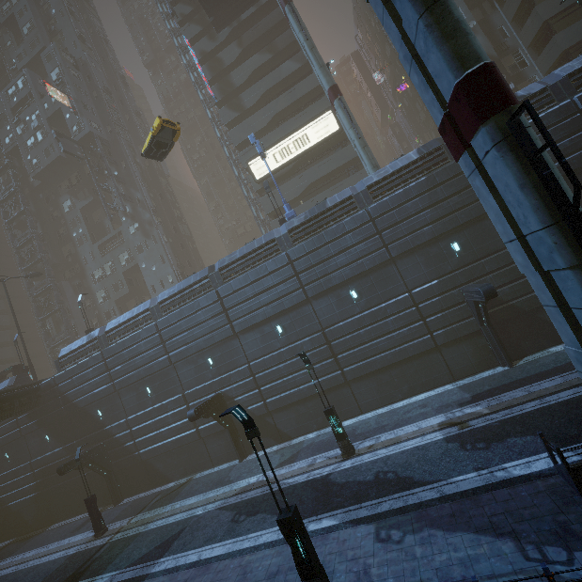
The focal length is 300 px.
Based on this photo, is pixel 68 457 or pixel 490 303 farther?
pixel 68 457

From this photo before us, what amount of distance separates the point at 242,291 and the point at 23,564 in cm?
2372

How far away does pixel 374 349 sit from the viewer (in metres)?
19.2

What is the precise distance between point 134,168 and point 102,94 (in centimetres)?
1189

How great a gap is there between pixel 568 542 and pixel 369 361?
41.3 feet

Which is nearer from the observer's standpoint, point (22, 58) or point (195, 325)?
point (195, 325)

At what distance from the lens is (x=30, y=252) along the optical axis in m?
43.4

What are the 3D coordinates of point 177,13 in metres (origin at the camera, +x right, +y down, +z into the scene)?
(-13.99, -34.05, 36.73)

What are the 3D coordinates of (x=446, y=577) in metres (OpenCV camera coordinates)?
(3.70, 6.85, 7.24)

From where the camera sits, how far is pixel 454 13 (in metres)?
6.52

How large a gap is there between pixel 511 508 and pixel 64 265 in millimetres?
55328

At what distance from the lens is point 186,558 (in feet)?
41.5

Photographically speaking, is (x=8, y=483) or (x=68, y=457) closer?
(x=68, y=457)

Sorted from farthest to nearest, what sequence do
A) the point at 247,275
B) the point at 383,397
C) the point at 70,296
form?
the point at 70,296 > the point at 247,275 > the point at 383,397

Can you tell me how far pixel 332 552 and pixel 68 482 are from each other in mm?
27896

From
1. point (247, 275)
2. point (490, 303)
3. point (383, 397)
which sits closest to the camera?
point (490, 303)

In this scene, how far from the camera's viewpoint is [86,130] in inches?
1578

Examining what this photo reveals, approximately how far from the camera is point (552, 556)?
670 centimetres

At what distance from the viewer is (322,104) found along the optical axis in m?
31.9

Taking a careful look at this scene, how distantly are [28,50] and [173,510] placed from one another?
6526 centimetres

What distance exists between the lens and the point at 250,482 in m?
17.1

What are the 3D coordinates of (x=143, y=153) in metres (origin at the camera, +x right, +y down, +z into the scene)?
(-11.09, -10.30, 22.44)

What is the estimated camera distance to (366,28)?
4386 centimetres
